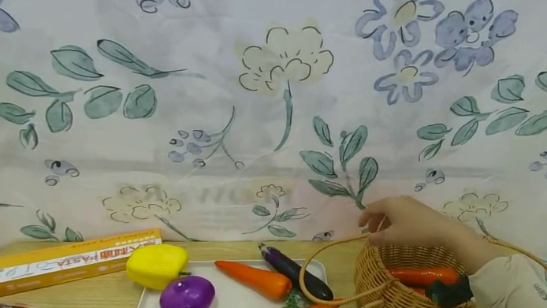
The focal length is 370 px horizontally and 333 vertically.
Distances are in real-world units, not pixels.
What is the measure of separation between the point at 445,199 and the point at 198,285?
471 millimetres

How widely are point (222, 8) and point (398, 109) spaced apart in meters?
0.28

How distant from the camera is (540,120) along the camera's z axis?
0.56m

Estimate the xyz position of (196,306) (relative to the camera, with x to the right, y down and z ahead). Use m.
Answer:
(-0.117, 0.257, 0.563)

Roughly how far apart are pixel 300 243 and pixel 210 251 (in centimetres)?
16.9

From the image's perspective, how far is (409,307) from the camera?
1.508ft

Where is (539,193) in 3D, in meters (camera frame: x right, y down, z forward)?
(0.491, 0.075, 0.625)

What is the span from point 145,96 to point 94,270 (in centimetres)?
34.0

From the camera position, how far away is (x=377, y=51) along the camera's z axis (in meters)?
0.51

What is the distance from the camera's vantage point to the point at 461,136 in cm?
59.8

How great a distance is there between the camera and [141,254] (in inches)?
24.12

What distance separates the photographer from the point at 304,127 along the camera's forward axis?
1.943 feet

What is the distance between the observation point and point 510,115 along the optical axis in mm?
572

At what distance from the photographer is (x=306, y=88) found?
558 mm

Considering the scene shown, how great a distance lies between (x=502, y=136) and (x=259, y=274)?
48.5 cm

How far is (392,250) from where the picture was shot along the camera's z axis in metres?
0.66

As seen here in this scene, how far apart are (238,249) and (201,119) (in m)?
0.28

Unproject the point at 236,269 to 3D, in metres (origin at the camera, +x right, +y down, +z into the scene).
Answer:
(-0.065, 0.220, 0.642)
